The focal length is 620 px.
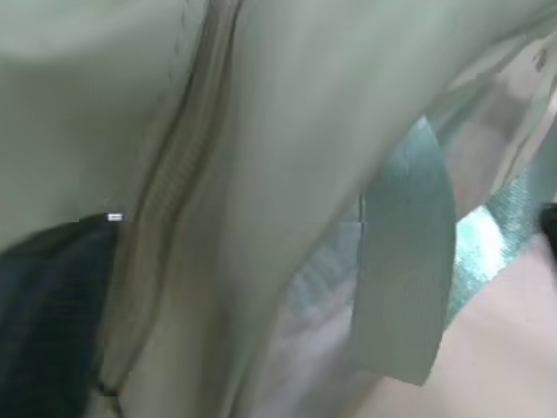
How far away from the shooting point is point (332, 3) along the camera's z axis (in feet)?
0.312

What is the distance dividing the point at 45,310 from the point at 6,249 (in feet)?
0.046

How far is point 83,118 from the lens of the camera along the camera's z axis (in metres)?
0.100

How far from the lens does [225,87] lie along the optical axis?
0.096 metres

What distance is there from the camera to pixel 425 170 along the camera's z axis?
107 mm

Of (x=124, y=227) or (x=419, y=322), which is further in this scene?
(x=419, y=322)

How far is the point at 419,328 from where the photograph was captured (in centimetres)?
13.5

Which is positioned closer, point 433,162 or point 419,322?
point 433,162

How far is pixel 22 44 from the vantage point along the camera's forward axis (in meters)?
0.096

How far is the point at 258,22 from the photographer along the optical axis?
0.095 meters

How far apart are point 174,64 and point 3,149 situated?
0.033m

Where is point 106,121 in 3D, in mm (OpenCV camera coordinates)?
(-28, -14, 100)

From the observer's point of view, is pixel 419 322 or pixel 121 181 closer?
pixel 121 181

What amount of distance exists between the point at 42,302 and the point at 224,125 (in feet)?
0.132

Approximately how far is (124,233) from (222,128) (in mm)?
26

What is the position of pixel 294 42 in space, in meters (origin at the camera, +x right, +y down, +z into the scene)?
(0.002, -0.025, 0.093)

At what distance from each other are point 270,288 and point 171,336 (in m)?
0.025

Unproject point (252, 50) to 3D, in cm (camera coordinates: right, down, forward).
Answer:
(-0.4, -2.4, 9.4)

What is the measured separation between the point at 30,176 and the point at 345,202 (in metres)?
0.055

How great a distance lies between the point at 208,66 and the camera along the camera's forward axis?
0.096m

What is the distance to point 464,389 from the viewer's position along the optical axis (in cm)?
24.0
